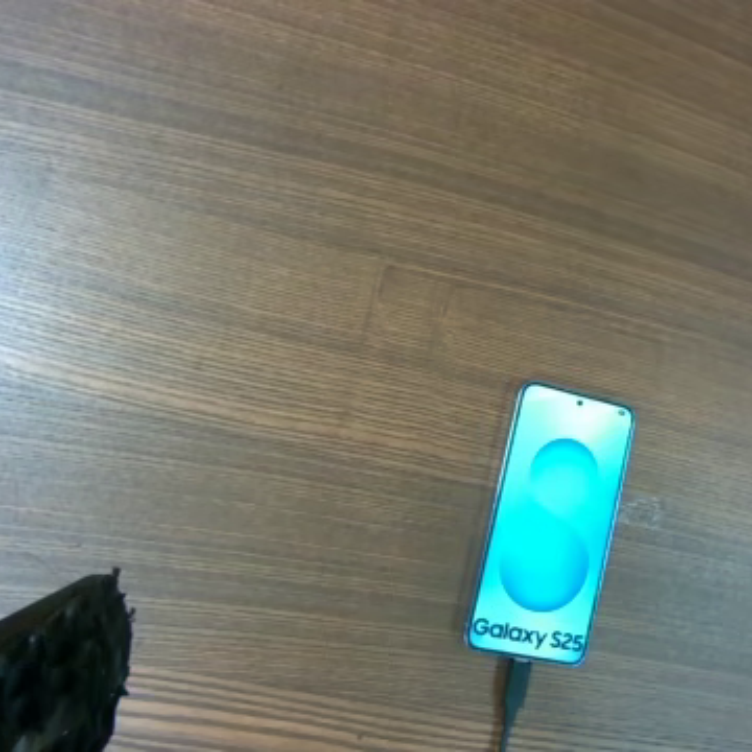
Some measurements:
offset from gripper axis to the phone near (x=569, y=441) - Right: 6 cm, then down: 12 cm.
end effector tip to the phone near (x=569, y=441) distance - 29 cm.
